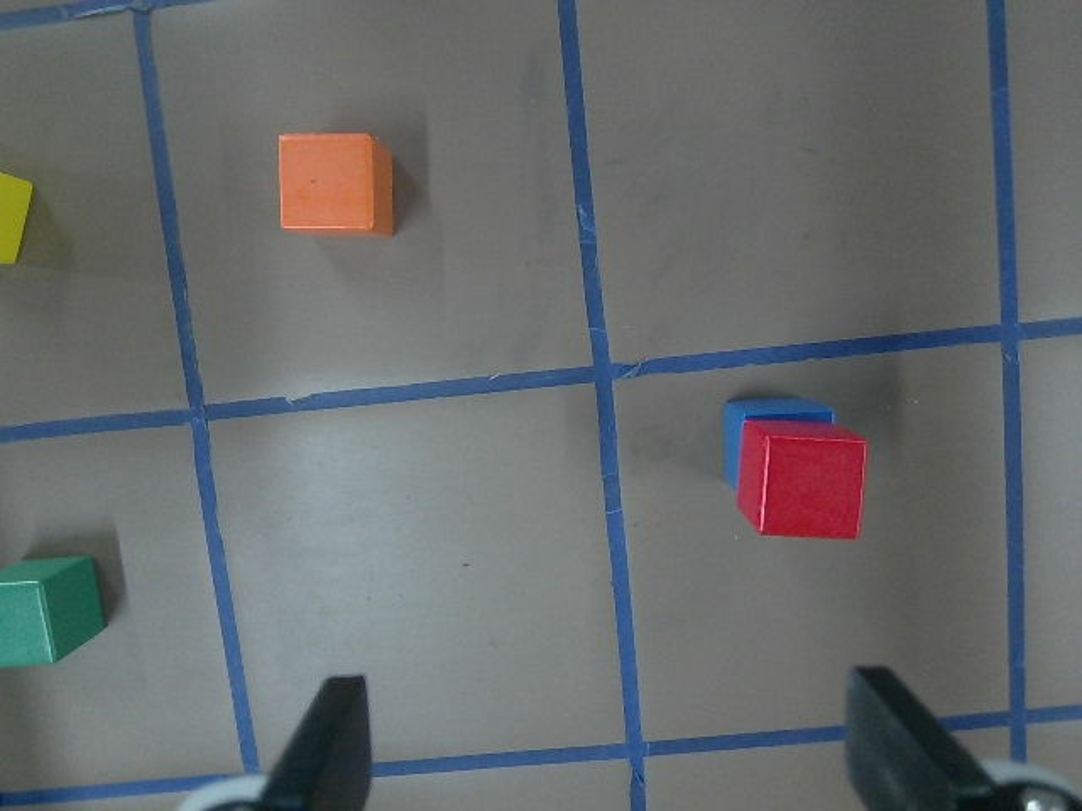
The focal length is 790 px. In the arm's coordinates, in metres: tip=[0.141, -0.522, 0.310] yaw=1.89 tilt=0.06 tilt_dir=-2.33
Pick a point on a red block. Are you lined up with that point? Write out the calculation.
Red block: at (802, 468)
Spot straight below the gripper: (581, 472)
Gap right in the image ≈ 0.101 m
Gap up in the image ≈ 0.014 m
Image right, in the arm's axes = (cos(yaw), sin(yaw)) = (cos(1.89), sin(1.89)) = (-0.314, 0.949)
Image up, in the arm's axes = (-sin(yaw), cos(yaw)) = (-0.949, -0.314)
Move = gap right × image right + gap up × image up = 0.101 × (-0.314, 0.949) + 0.014 × (-0.949, -0.314) = (-0.045, 0.091) m
Target = tip + move = (0.141, -0.522) + (-0.045, 0.091) = (0.096, -0.431) m
Distance to move = √((-0.045)² + 0.091²) = 0.102 m
Lined up (within 0.02 m)? 0.102 ≥ 0.02, so no
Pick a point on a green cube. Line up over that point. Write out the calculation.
Green cube: at (51, 600)
Spot straight below the gripper: (581, 472)
Gap right in the image ≈ -0.304 m
Gap up in the image ≈ -0.064 m
Image right, in the arm's axes = (cos(yaw), sin(yaw)) = (cos(1.89), sin(1.89)) = (-0.314, 0.949)
Image up, in the arm's axes = (-sin(yaw), cos(yaw)) = (-0.949, -0.314)
Move = gap right × image right + gap up × image up = -0.304 × (-0.314, 0.949) + (-0.064) × (-0.949, -0.314) = (0.156, -0.268) m
Target = tip + move = (0.141, -0.522) + (0.156, -0.268) = (0.297, -0.790) m
Distance to move = √(0.156² + (-0.268)²) = 0.310 m
Already lined up (within 0.02 m)? 0.310 ≥ 0.02, so no
